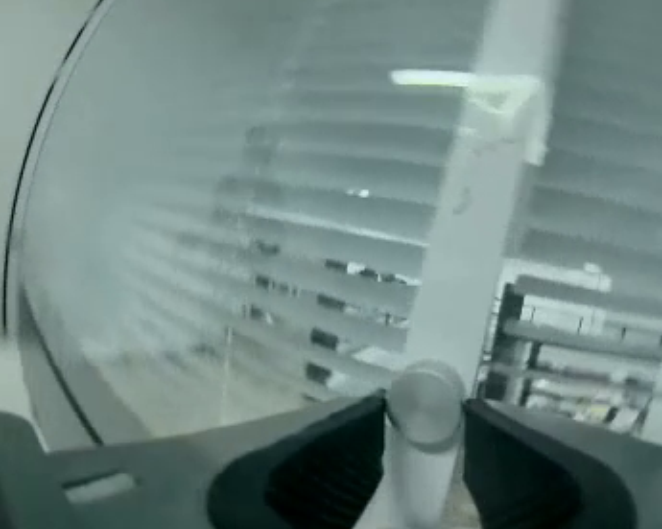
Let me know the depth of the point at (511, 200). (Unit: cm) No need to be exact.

Approximately 11 cm.

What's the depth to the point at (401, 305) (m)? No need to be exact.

Approximately 0.15 m.

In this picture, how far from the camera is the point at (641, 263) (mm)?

Approximately 85 mm.

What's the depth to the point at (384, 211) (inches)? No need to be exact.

Approximately 6 in.

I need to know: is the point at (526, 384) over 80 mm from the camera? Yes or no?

Yes.

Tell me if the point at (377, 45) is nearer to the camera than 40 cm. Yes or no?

Yes.

